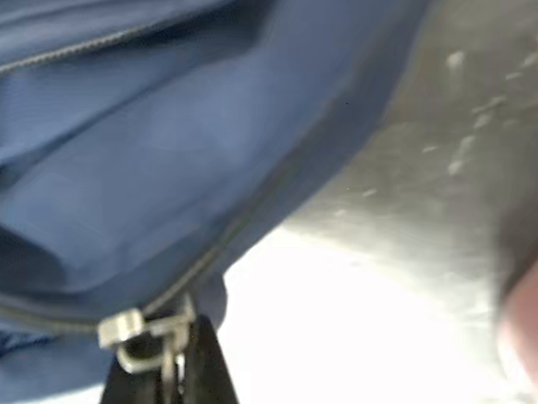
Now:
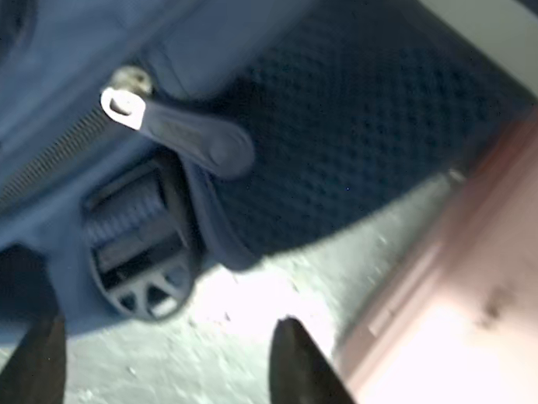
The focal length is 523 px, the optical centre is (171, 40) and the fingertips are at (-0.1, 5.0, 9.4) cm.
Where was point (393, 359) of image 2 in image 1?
out of view
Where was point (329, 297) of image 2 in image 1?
[469, 228]
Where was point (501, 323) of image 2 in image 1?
out of view
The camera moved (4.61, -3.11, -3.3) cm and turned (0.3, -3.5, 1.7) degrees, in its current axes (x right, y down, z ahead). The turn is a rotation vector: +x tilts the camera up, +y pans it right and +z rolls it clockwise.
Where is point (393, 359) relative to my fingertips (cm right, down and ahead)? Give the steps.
In image 1: out of view, so can't triangulate
Depth by eye: about 13.4 cm
Right of the camera: about 5.7 cm
Down from the camera: about 7.6 cm
From the fingertips = (right, down, depth) - fingertips = (5.7, 7.6, 13.4) - (-0.1, 5.0, 9.4) = (5.8, 2.6, 4.0) cm
Would the fingertips close on that exact spot? no
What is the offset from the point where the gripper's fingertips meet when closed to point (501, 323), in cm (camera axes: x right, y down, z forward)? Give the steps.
In image 1: out of view, so can't triangulate
Depth by eye: about 12.5 cm
Right of the camera: about 7.9 cm
Down from the camera: about 6.3 cm
From the fingertips = (right, down, depth) - fingertips = (7.9, 6.3, 12.5) - (-0.1, 5.0, 9.4) = (8.0, 1.3, 3.1) cm
Would the fingertips close on that exact spot? no
